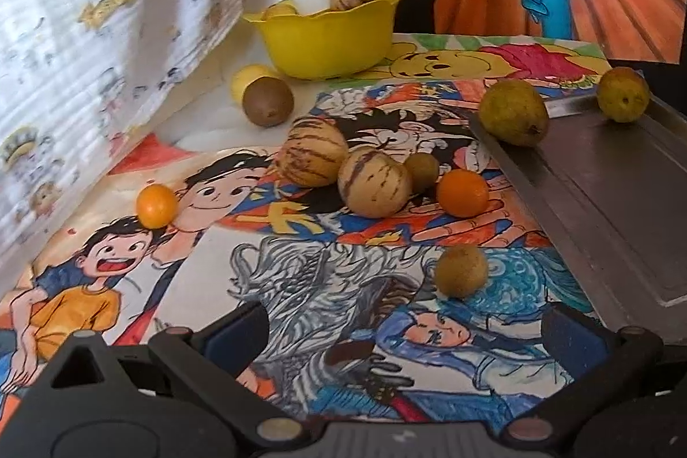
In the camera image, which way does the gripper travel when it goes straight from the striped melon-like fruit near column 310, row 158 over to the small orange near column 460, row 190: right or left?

Right

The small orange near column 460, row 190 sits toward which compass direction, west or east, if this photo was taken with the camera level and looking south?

West

